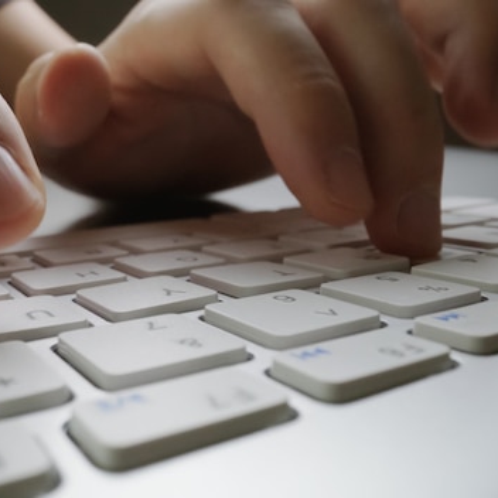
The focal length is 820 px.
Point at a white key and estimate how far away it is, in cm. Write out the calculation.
Position in the image: (176, 418)
Edge pixels: (74, 437), (283, 395)
Size in the image = sqrt((283 - 74)^2 + (437 - 395)^2) = 213 px
Physical size ≈ 1.5 cm
Distance = focal length * physical size / size in the image = 820 * 1.5 / 213 = 5.8 cm
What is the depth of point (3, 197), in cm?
7.8
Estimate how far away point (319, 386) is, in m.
0.06
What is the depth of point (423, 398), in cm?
6.3
